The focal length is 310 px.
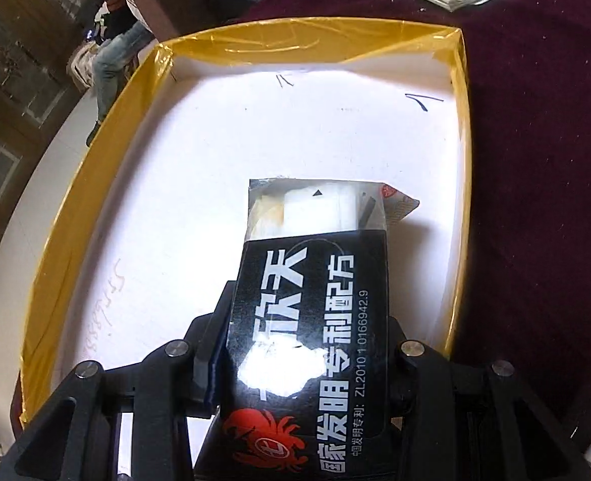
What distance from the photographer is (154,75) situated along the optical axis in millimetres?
209

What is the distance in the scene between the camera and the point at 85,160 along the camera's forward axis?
179 mm

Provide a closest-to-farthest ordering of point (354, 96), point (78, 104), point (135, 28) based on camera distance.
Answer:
point (354, 96) < point (135, 28) < point (78, 104)

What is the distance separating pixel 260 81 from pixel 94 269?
0.610 ft

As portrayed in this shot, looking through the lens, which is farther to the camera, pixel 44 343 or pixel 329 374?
pixel 44 343

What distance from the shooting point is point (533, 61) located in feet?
0.488

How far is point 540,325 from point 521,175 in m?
0.079

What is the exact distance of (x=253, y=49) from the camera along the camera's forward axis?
196mm

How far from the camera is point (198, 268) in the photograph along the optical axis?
17.2 centimetres

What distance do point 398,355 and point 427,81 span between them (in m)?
0.166

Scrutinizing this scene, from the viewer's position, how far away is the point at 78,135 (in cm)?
178.6

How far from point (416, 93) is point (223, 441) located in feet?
0.639

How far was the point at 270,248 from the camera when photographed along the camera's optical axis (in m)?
0.091

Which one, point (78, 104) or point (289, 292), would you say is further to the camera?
point (78, 104)

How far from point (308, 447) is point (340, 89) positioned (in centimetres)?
19.1

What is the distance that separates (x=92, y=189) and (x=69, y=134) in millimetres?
2449

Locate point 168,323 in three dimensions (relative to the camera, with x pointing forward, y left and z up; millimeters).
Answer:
(167, 73, -49)

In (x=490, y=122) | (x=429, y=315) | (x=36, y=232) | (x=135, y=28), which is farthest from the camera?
(x=36, y=232)

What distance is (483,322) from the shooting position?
0.122 m

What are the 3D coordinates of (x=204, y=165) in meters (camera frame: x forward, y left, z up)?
(0.195, 0.060, 0.048)

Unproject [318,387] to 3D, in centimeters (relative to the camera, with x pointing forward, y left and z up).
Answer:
(7.0, -0.5, -3.6)

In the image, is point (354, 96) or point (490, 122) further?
point (354, 96)

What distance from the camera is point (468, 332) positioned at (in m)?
0.123
